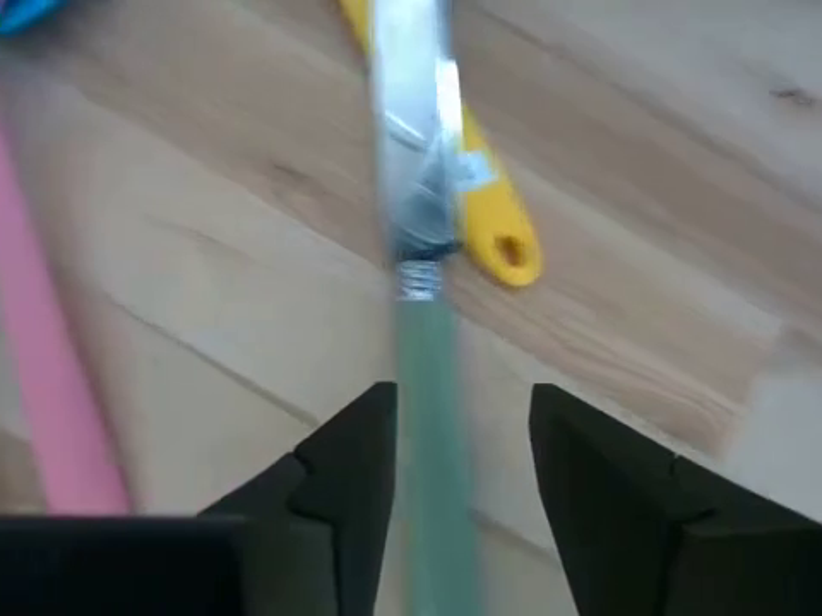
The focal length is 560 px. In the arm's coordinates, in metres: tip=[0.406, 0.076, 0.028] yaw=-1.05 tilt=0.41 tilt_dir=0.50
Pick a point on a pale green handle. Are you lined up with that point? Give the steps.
Pale green handle: pixel (430, 426)
Where the gripper would land: (451, 387)
Gap right in the picture ≈ -0.005 m
Gap up in the picture ≈ -0.011 m
Picture right, in the arm's axes = (cos(yaw), sin(yaw)) = (cos(-1.05), sin(-1.05)) = (0.498, -0.867)
Picture up, in the arm's axes = (-sin(yaw), cos(yaw)) = (0.867, 0.498)
Move = gap right × picture right + gap up × picture up = -0.005 × (0.498, -0.867) + (-0.011) × (0.867, 0.498) = (-0.012, -0.001) m
New position = tip + move = (0.406, 0.076) + (-0.012, -0.001) = (0.394, 0.075) m
Distance to move = √((-0.012)² + (-0.001)²) = 0.012 m
Lined up (within 0.02 m)? 0.012 < 0.02, so yes
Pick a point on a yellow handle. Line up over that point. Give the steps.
Yellow handle: pixel (490, 231)
Where the gripper would land: (451, 387)
Gap right in the picture ≈ 0.009 m
Gap up in the picture ≈ 0.041 m
Picture right, in the arm's axes = (cos(yaw), sin(yaw)) = (cos(-1.05), sin(-1.05)) = (0.498, -0.867)
Picture up, in the arm's axes = (-sin(yaw), cos(yaw)) = (0.867, 0.498)
Move = gap right × picture right + gap up × picture up = 0.009 × (0.498, -0.867) + 0.041 × (0.867, 0.498) = (0.040, 0.013) m
New position = tip + move = (0.406, 0.076) + (0.040, 0.013) = (0.446, 0.089) m
Distance to move = √(0.040² + 0.013²) = 0.042 m
Already lined up (within 0.02 m)? 0.042 ≥ 0.02, so no
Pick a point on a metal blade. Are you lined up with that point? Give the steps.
Metal blade: pixel (416, 103)
Where the gripper would land: (451, 387)
Gap right in the picture ≈ -0.010 m
Gap up in the picture ≈ 0.074 m
Picture right, in the arm's axes = (cos(yaw), sin(yaw)) = (cos(-1.05), sin(-1.05)) = (0.498, -0.867)
Picture up, in the arm's axes = (-sin(yaw), cos(yaw)) = (0.867, 0.498)
Move = gap right × picture right + gap up × picture up = -0.010 × (0.498, -0.867) + 0.074 × (0.867, 0.498) = (0.059, 0.046) m
New position = tip + move = (0.406, 0.076) + (0.059, 0.046) = (0.465, 0.122) m
Distance to move = √(0.059² + 0.046²) = 0.075 m
Lined up (within 0.02 m)? 0.075 ≥ 0.02, so no
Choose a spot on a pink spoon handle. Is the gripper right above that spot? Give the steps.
Pink spoon handle: pixel (12, 293)
Where the gripper would land: (451, 387)
Gap right in the picture ≈ -0.112 m
Gap up in the picture ≈ 0.024 m
Picture right, in the arm's axes = (cos(yaw), sin(yaw)) = (cos(-1.05), sin(-1.05)) = (0.498, -0.867)
Picture up, in the arm's axes = (-sin(yaw), cos(yaw)) = (0.867, 0.498)
Move = gap right × picture right + gap up × picture up = -0.112 × (0.498, -0.867) + 0.024 × (0.867, 0.498) = (-0.035, 0.109) m
New position = tip + move = (0.406, 0.076) + (-0.035, 0.109) = (0.371, 0.185) m
Distance to move = √((-0.035)² + 0.109²) = 0.114 m
Lined up (within 0.02 m)? 0.114 ≥ 0.02, so no
